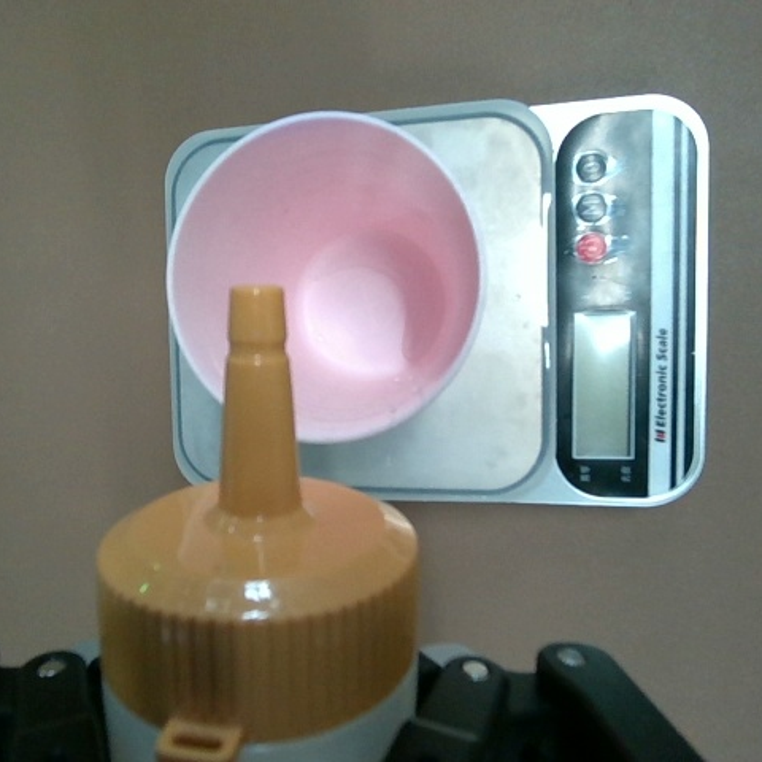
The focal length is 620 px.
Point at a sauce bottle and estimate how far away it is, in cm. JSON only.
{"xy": [257, 618], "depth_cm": 7.8}
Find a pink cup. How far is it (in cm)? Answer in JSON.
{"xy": [324, 299], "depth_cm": 22.2}
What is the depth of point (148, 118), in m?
0.280
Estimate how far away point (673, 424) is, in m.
0.222
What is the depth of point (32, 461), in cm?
30.4
